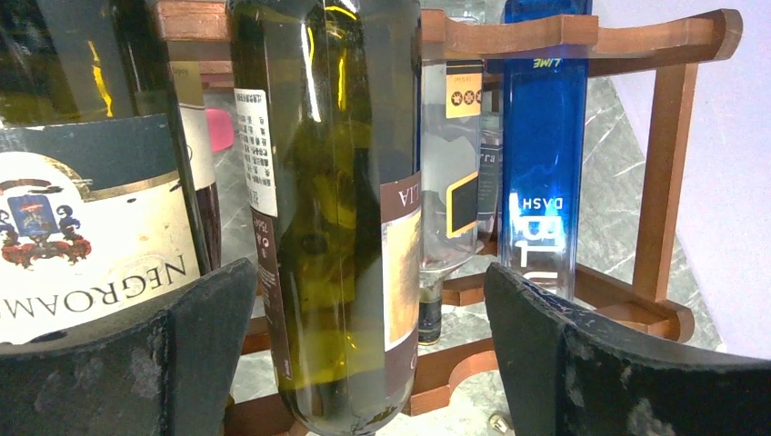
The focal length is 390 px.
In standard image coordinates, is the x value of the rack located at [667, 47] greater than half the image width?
yes
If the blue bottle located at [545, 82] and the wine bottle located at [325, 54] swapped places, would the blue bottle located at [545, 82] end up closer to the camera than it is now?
yes
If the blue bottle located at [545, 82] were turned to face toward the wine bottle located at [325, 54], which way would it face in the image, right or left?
left
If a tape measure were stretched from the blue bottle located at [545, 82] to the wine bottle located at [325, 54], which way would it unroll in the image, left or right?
left
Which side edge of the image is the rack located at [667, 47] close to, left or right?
right
